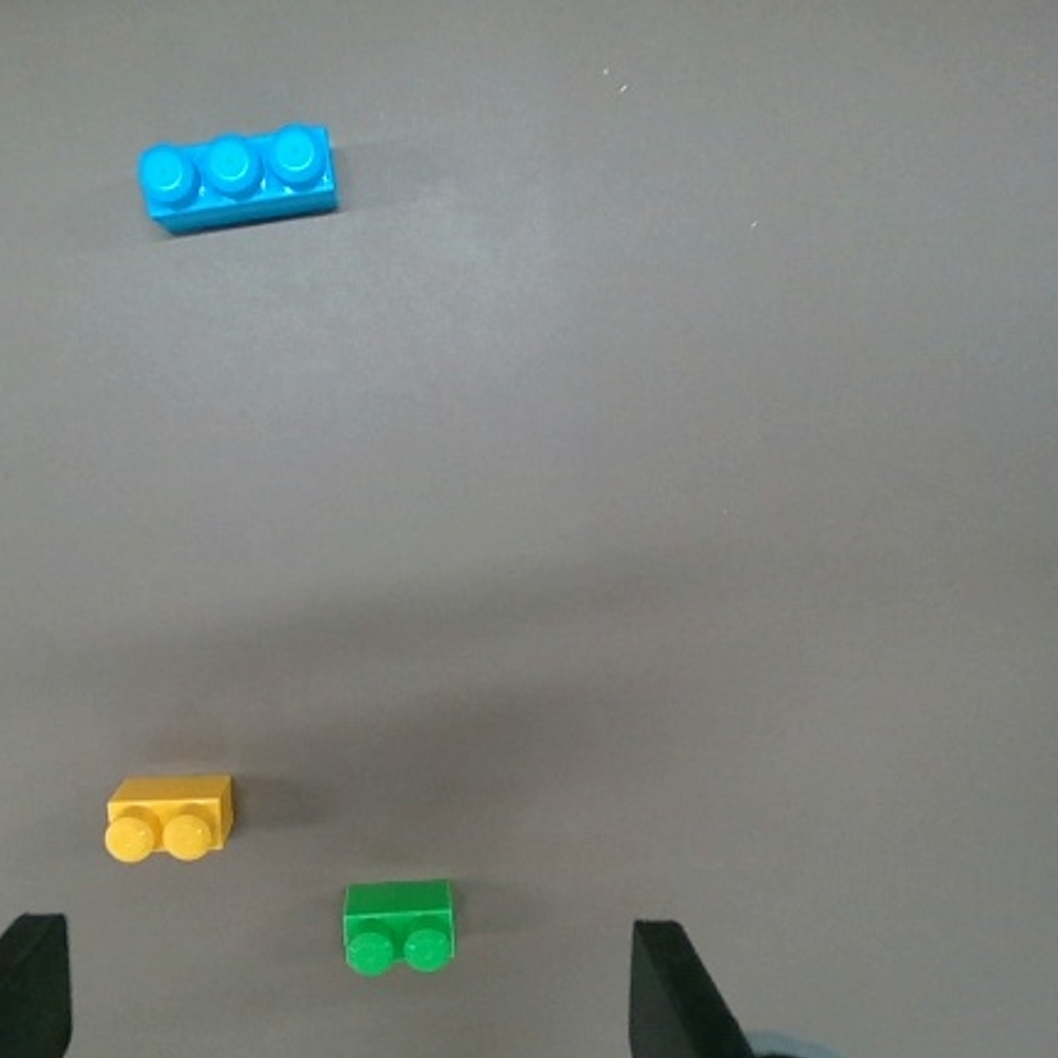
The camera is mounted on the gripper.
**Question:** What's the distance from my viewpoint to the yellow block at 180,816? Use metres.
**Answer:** 0.518 m

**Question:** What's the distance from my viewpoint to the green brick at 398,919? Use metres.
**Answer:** 0.546 m

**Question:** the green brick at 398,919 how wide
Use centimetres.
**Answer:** 6.2 cm

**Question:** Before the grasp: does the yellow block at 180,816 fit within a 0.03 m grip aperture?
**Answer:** no

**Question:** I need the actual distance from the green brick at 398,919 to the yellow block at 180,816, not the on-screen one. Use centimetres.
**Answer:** 13.9 cm

